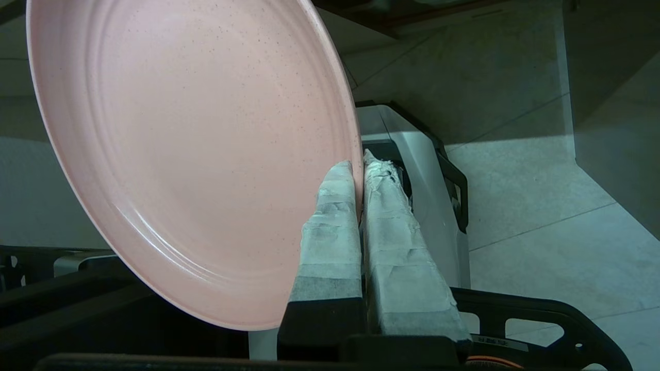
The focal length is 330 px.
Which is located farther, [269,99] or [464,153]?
[464,153]

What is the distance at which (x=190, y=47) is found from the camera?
0.591 ft

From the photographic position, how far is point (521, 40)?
89.9cm

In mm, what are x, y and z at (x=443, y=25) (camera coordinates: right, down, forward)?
(301, -432, 884)

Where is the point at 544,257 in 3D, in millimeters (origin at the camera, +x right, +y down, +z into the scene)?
(669, 221, 1035)

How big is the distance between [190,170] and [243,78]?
0.078m

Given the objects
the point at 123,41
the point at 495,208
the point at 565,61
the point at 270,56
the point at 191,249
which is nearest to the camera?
the point at 270,56

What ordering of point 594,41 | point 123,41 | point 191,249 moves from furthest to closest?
1. point 594,41
2. point 191,249
3. point 123,41

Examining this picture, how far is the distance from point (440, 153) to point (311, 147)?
744 mm

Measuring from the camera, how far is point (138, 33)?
0.617 ft

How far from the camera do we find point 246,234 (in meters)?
0.213

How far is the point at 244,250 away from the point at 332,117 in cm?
11.3

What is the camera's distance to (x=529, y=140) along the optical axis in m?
0.954

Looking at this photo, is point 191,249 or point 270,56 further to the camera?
point 191,249

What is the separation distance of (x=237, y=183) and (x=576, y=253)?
1145mm

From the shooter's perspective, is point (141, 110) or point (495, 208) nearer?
point (141, 110)

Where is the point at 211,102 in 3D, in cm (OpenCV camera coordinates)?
(-6.9, -4.8, 19.1)

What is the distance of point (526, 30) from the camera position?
2.918 ft

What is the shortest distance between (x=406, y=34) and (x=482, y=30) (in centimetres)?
21.4

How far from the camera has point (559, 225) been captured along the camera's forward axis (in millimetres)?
992

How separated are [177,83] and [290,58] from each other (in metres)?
0.082

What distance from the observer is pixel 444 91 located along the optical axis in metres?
1.009

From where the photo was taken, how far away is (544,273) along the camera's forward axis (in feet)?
3.439
